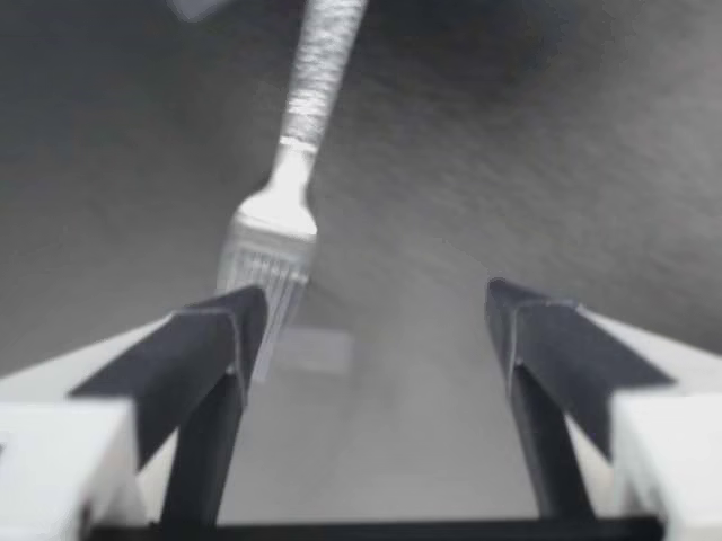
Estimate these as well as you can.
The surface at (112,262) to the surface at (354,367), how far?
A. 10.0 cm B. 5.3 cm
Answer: A
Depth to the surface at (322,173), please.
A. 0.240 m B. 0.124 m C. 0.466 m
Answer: A
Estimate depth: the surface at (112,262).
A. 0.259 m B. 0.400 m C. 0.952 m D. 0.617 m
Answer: A
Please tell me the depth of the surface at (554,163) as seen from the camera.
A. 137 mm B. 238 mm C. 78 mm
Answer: B
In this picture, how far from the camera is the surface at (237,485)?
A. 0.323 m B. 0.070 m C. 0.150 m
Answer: A
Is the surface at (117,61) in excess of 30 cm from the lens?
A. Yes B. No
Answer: B
